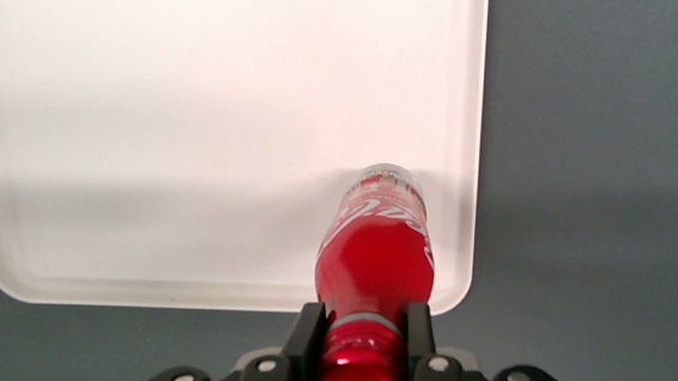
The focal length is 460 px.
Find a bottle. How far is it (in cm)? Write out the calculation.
Location: (374, 271)
Edge pixels: (320, 300), (425, 301)
Span in pixels = √((425 - 320)² + (301 - 300)²) = 105 px
Physical span ≈ 3.9 cm
Distance = focal length × physical span / span in pixels = 460 × 3.9 / 105 = 17.1 cm
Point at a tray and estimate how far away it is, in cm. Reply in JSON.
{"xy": [198, 95], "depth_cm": 33.7}
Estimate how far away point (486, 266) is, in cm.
36.6
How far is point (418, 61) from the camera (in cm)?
33.0
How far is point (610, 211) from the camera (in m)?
0.35
